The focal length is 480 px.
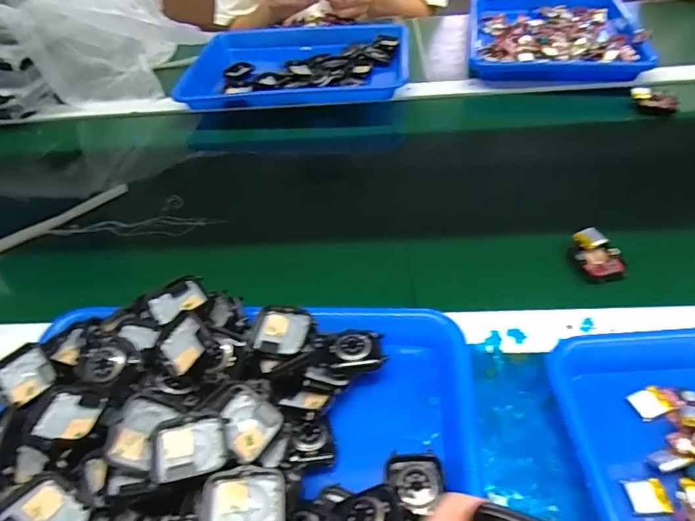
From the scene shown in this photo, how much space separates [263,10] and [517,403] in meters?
0.83

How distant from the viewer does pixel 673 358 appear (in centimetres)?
34.9

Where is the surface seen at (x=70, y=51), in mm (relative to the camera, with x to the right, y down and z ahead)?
(-413, -312, 716)

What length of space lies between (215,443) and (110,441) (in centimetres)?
6.0

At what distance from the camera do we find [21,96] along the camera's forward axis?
689mm

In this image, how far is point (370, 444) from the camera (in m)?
0.33

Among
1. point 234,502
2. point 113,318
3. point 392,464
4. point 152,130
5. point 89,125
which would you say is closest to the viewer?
point 234,502

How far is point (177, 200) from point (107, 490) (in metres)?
0.34

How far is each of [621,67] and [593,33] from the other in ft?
0.41

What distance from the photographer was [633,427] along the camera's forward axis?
0.32m

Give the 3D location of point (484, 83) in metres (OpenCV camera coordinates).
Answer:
(0.195, -0.253, 0.682)

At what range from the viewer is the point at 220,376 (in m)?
0.32

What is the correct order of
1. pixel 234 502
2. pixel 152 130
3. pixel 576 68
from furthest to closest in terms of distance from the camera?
pixel 152 130, pixel 576 68, pixel 234 502

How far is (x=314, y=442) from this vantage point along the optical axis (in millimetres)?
315

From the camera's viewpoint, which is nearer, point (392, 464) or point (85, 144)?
point (392, 464)

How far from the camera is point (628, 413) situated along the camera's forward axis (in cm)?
32.4

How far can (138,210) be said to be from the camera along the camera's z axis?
2.512 feet

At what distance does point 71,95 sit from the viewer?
709mm

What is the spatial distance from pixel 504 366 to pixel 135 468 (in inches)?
10.31

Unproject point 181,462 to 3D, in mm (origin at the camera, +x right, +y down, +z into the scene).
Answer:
(-98, 119, 282)

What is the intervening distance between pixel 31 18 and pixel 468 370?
0.73m

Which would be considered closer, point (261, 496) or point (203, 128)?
point (261, 496)

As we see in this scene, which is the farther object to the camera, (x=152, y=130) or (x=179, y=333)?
(x=152, y=130)
